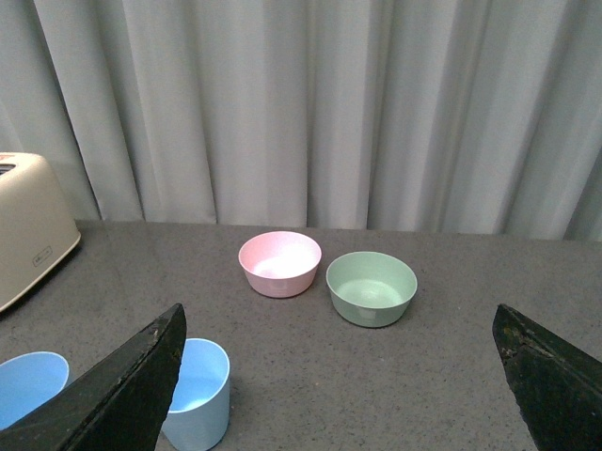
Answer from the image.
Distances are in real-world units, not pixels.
Please give distance of point (160, 185) from point (222, 84). Reply in plain English. Approximately 21.3cm.
So how far away from us is point (441, 264) in this picture? Reply in plain English. Roughly 60.3cm.
how far away is point (180, 70) from the camera in this shot
Reply in plain English. Around 56.5cm.
Along the viewing direction, how far away is point (544, 156)? Reply in plain English. Approximately 64.2cm.
Is point (116, 130) less than 40cm away from where the picture was taken? Nope.
